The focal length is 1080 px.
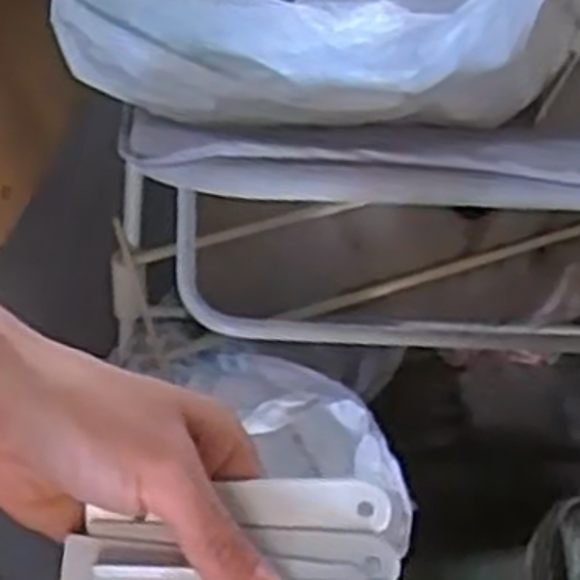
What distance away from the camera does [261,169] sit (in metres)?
0.574

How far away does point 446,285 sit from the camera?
4.413 ft

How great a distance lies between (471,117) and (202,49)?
18.0cm

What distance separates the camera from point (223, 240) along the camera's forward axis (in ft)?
3.994

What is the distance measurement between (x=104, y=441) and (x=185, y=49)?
0.350m

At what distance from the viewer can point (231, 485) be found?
1.175 feet

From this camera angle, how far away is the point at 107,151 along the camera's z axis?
1.123m

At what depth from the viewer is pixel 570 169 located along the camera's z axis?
584 millimetres

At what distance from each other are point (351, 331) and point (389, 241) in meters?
0.580

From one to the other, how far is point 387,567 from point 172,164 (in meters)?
0.290

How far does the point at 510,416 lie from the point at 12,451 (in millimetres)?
1240

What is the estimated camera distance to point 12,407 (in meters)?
0.327

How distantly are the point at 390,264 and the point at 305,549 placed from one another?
99.8 cm

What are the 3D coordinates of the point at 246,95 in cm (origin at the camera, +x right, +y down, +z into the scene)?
(-2.5, -11.2, 61.9)

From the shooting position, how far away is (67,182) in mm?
1131

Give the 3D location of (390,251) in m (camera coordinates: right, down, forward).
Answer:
(0.120, -0.048, 1.344)

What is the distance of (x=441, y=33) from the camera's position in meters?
0.567

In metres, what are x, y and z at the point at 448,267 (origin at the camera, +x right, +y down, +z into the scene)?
(0.188, -0.029, 1.351)
